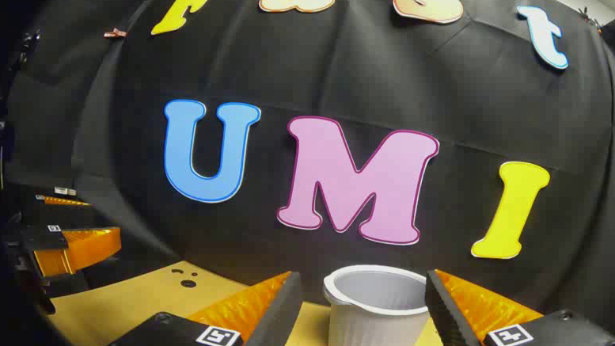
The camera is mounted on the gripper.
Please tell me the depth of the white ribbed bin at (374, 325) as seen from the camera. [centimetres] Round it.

About 34cm from the camera.

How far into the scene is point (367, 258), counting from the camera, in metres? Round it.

Its depth is about 0.61m.

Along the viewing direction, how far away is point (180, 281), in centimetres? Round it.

Maybe 68cm.

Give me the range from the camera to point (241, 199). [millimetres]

Somewhere near 682mm.

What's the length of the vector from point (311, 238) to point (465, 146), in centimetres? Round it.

47cm

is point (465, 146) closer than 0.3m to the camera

No

